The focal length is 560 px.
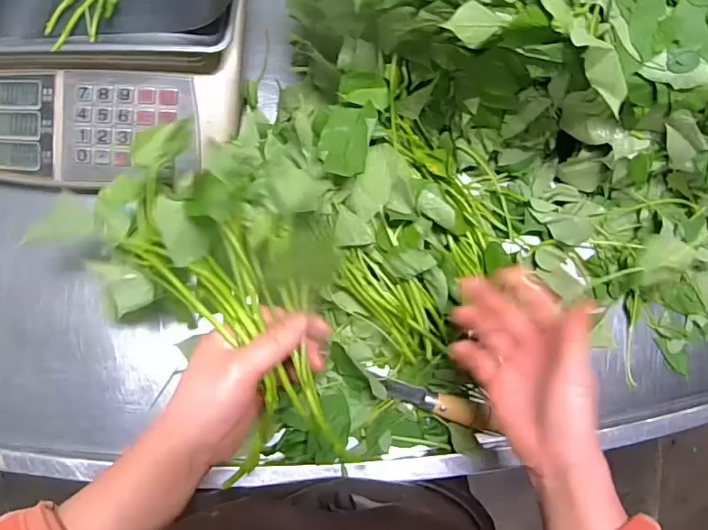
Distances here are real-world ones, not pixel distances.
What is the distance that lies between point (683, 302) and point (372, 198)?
375 mm

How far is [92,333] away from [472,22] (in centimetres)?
42.4

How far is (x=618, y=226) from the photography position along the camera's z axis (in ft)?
1.811

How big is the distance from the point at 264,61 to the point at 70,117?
213 mm

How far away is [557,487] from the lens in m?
0.343

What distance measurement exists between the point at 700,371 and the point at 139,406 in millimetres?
597

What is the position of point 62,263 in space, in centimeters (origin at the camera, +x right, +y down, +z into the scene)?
(-27.6, 0.4, 47.8)

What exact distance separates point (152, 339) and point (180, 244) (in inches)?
6.52

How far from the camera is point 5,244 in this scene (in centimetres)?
47.2

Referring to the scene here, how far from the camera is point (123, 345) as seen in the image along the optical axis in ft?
1.577

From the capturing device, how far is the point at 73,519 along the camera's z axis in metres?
0.295

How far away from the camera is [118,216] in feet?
1.331

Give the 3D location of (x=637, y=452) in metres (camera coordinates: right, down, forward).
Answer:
(0.775, 0.535, 1.334)

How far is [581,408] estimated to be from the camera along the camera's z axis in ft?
1.119

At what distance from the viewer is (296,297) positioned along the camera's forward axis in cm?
36.5

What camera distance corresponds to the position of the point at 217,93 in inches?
18.37

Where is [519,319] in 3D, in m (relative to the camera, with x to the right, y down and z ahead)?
(0.120, 0.041, 0.393)
